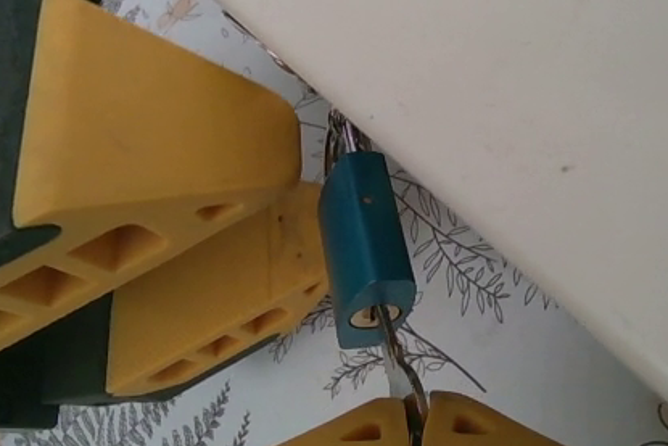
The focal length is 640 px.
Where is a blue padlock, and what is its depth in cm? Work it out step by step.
Position in the image: (362, 234)
Edges: (350, 152), (381, 344)
Apparent size = √((381 − 350)² + (344 − 152)²) = 194 px
Physical size ≈ 3.1 cm
Depth = focal length × physical size ÷ apparent size = 640 × 3.1 ÷ 194 = 10.2 cm
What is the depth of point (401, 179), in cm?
17.1
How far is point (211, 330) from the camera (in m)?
0.131
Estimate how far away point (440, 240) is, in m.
0.157
